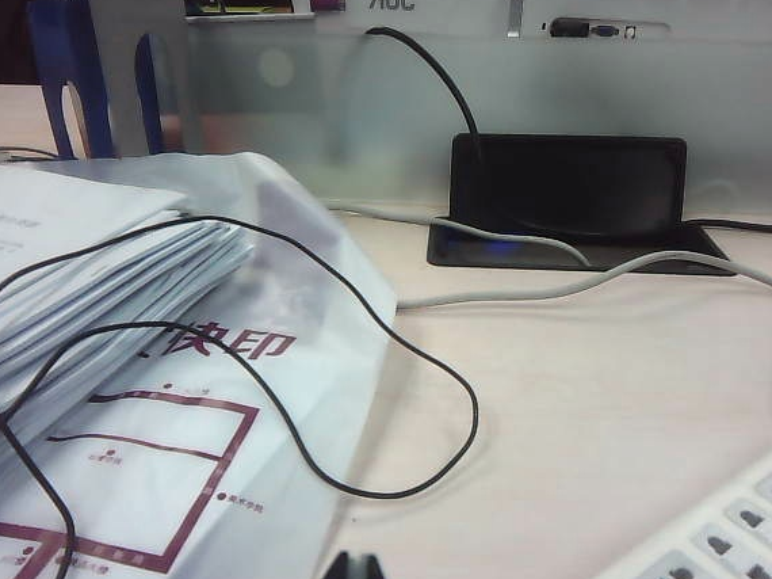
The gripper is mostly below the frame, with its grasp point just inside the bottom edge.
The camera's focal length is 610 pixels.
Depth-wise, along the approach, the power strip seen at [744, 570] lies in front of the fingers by 9 centimetres.
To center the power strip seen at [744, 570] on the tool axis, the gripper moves 13 centimetres right and 12 centimetres down.
